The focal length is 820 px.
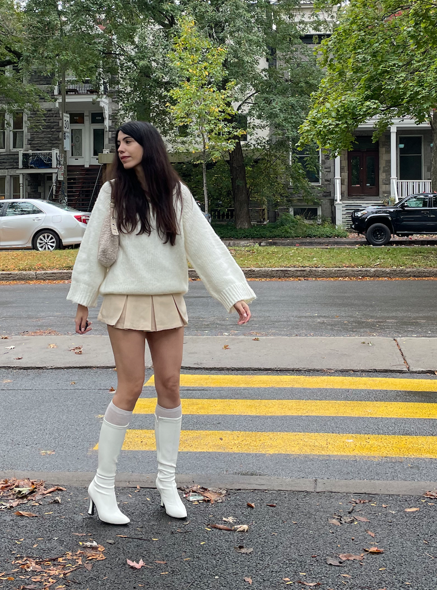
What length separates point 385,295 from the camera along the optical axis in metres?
12.8

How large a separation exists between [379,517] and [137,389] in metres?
1.33

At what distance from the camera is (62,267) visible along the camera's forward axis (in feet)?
53.4

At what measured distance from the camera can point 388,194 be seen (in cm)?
3844

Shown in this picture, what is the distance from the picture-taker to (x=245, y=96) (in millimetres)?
31084

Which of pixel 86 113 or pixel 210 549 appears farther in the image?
pixel 86 113

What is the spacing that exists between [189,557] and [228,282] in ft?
4.21

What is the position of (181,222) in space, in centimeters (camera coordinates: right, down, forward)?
(-18, -36, 404)

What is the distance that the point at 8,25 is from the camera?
24275 mm

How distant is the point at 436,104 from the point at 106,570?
16340 millimetres

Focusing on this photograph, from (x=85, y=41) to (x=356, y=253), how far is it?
1391 centimetres

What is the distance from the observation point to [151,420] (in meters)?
6.12

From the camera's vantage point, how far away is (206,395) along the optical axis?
6.67 m

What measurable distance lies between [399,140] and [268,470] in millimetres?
36818

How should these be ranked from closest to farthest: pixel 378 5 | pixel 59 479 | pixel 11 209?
pixel 59 479, pixel 378 5, pixel 11 209

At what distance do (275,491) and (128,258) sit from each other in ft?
5.03

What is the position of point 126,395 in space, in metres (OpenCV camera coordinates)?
(-0.45, 0.48, 4.08)

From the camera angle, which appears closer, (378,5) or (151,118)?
(378,5)

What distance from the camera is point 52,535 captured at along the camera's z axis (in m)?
3.97

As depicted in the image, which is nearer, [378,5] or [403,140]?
[378,5]

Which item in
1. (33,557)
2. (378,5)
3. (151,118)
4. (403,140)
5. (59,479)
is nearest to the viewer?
(33,557)

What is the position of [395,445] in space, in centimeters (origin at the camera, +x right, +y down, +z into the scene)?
(111, 94, 532)

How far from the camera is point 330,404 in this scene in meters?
6.28
